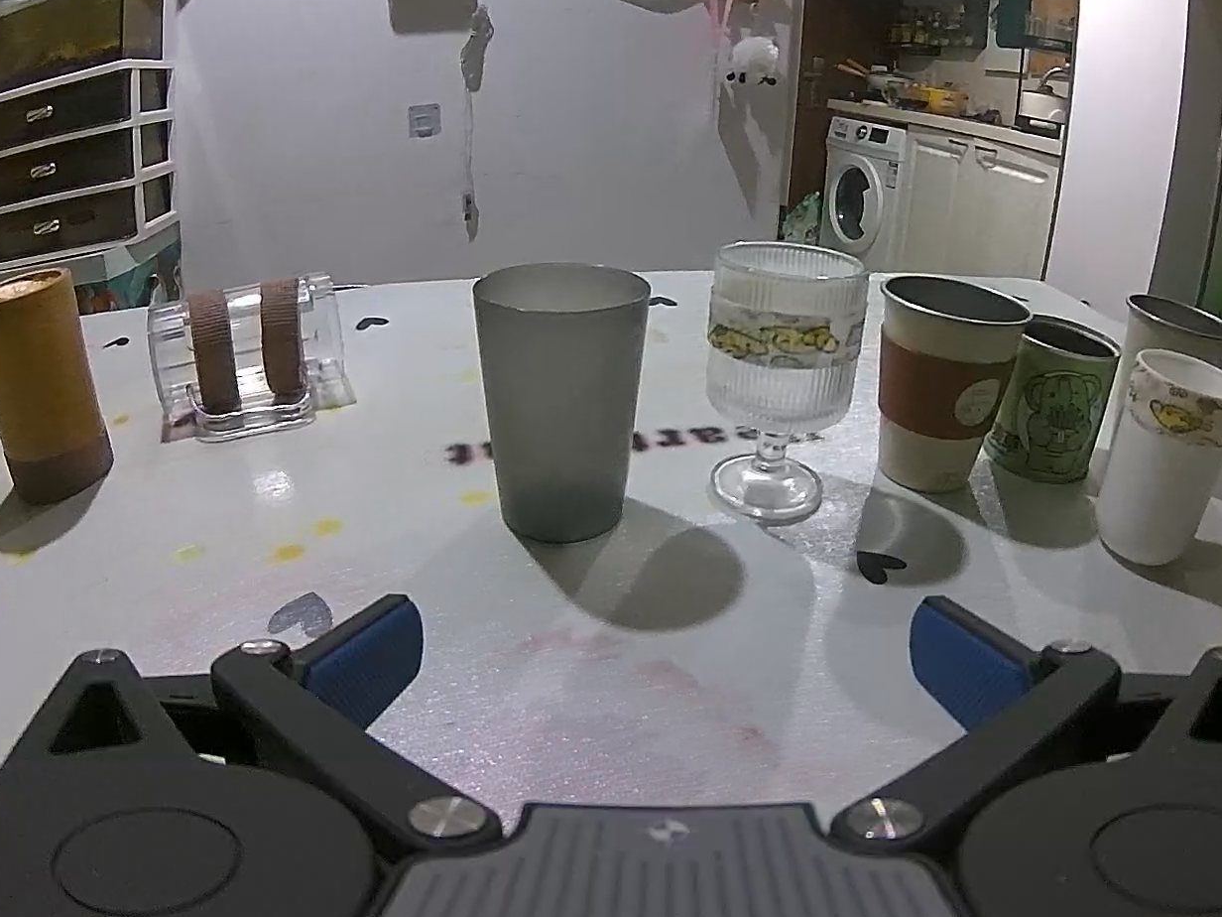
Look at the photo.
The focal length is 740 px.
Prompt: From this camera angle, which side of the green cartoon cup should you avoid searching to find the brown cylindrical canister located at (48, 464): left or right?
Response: right

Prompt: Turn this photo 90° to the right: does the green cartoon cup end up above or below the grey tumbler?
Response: below

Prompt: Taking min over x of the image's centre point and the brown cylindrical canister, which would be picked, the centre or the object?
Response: the object

